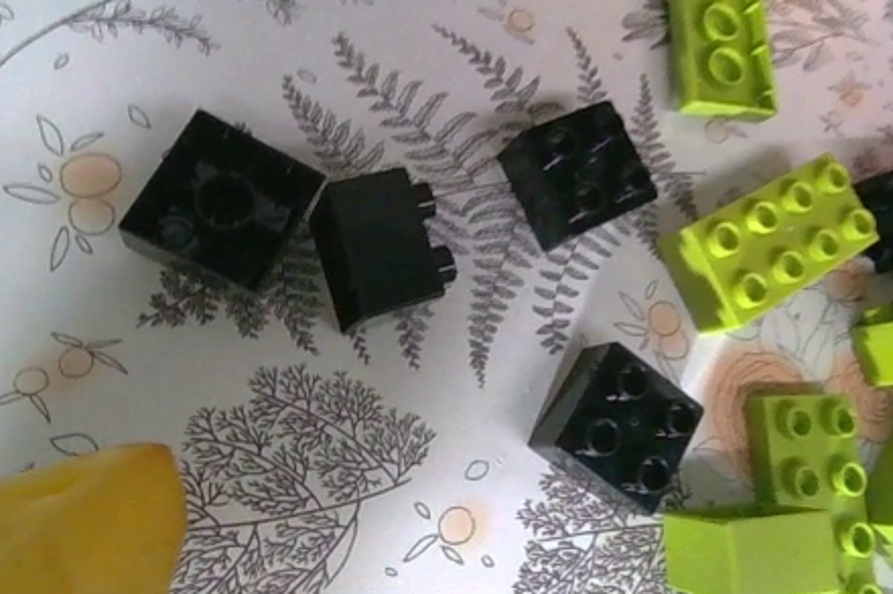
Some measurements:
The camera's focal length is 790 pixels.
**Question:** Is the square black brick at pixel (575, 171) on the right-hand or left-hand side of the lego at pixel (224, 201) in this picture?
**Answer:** right

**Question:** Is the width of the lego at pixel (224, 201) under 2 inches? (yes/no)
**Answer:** Yes.

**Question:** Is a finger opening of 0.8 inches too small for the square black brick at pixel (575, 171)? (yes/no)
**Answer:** Yes.

